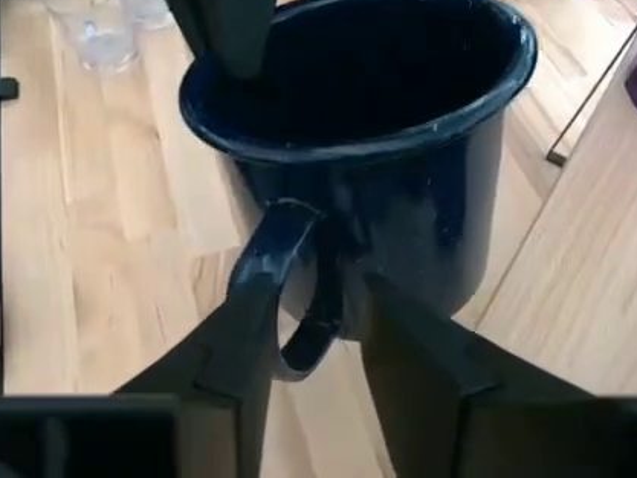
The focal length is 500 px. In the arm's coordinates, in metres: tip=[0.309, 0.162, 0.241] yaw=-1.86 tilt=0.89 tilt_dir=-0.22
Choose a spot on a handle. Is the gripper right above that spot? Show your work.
Handle: pixel (291, 239)
Spot straight below the gripper: (320, 427)
Offset right in the picture ≈ -0.007 m
Offset up in the picture ≈ 0.013 m
Picture right, in the arm's axes = (cos(yaw), sin(yaw)) = (cos(-1.86), sin(-1.86)) = (-0.285, -0.958)
Picture up, in the arm's axes = (-sin(yaw), cos(yaw)) = (0.958, -0.285)
Move = offset right * picture right + offset up * picture up = -0.007 * (-0.285, -0.958) + 0.013 * (0.958, -0.285) = (0.014, 0.003) m
New position = tip + move = (0.309, 0.162) + (0.014, 0.003) = (0.323, 0.165) m
Length of the move = sqrt(0.014^2 + 0.003^2) = 0.014 m
Lined up (within 0.02 m)? 0.014 < 0.02, so yes
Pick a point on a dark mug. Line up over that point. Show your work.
Dark mug: pixel (376, 106)
Spot straight below the gripper: (320, 427)
Offset right in the picture ≈ 0.025 m
Offset up in the picture ≈ 0.094 m
Picture right, in the arm's axes = (cos(yaw), sin(yaw)) = (cos(-1.86), sin(-1.86)) = (-0.285, -0.958)
Picture up, in the arm's axes = (-sin(yaw), cos(yaw)) = (0.958, -0.285)
Move = offset right * picture right + offset up * picture up = 0.025 * (-0.285, -0.958) + 0.094 * (0.958, -0.285) = (0.083, -0.051) m
New position = tip + move = (0.309, 0.162) + (0.083, -0.051) = (0.392, 0.111) m
Length of the move = sqrt(0.083^2 + (-0.051)^2) = 0.097 m
Lined up already (within 0.02 m)? 0.097 >= 0.02, so no
